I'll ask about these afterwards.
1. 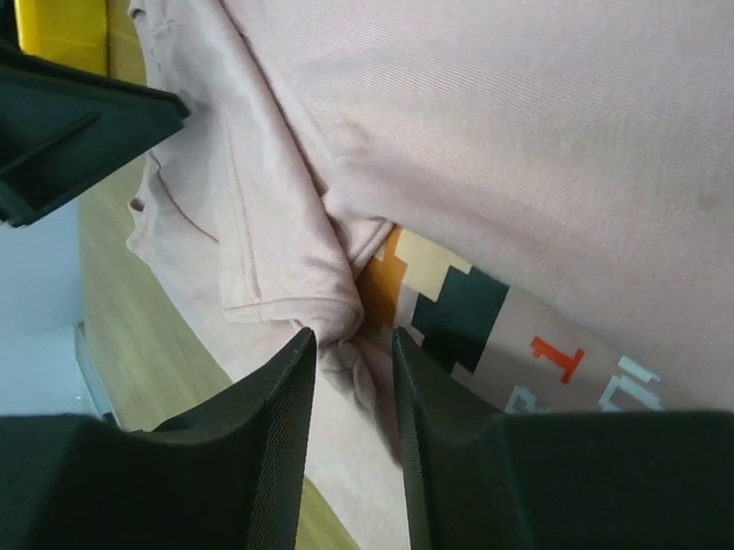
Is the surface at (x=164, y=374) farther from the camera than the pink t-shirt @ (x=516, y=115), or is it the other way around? The surface at (x=164, y=374).
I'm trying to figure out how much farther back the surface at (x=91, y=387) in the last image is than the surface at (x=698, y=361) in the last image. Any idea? 58.4 centimeters.
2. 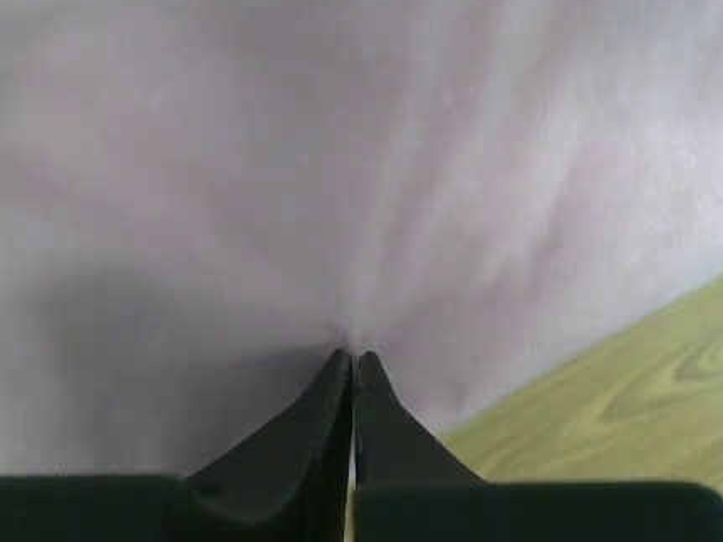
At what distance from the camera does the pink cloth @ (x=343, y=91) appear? 14.0 centimeters.
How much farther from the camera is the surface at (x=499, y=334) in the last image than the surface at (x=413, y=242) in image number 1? 3.7 centimeters.
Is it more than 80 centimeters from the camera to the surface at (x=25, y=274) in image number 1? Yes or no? No.
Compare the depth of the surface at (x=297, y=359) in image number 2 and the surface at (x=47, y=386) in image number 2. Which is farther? The surface at (x=297, y=359) in image number 2.
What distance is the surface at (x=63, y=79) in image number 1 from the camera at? 19.4 centimeters.
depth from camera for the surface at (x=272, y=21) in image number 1 19.0 centimeters.
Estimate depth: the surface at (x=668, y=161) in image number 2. 19.0 centimeters.
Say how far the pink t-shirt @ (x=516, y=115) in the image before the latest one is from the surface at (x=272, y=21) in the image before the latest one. 12.9 centimeters.
